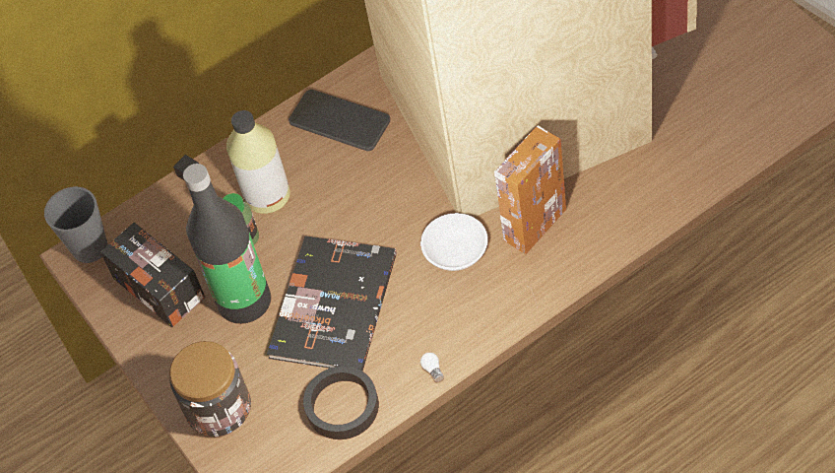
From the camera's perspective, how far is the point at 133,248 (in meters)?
2.348

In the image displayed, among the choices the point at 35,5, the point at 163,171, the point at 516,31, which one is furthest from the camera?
the point at 163,171

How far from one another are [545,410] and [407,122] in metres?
0.821

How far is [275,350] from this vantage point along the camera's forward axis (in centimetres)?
230.3

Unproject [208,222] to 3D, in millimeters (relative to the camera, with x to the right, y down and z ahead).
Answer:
(-264, -18, 2169)

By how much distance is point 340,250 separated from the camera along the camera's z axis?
2378 mm

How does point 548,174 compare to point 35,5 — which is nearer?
point 548,174

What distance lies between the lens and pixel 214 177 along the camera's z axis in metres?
2.489

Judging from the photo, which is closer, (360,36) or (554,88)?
(554,88)

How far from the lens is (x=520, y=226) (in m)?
2.299

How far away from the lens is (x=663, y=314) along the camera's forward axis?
319.8cm

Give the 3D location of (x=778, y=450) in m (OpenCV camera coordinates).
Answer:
(0.634, 0.376, 3.021)

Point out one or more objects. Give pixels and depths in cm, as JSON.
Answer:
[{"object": "phone", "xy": [340, 119], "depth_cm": 251.0}, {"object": "box", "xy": [153, 274], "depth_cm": 232.1}]

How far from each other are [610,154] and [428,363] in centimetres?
41.3

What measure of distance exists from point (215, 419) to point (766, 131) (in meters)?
0.868

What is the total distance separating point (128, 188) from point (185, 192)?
499 millimetres

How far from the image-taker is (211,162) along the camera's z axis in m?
2.505

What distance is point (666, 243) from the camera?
2.357 meters
